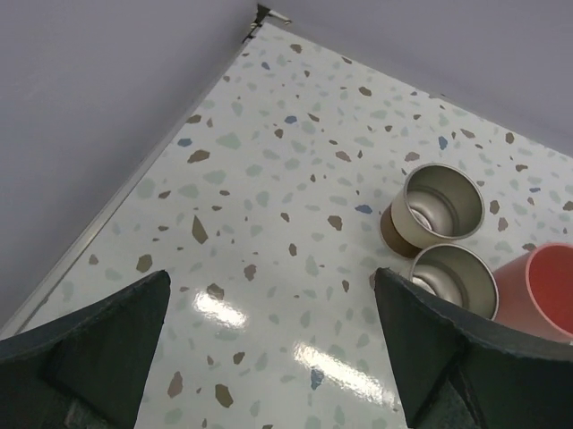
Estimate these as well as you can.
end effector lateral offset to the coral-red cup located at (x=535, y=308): 194 millimetres to the right
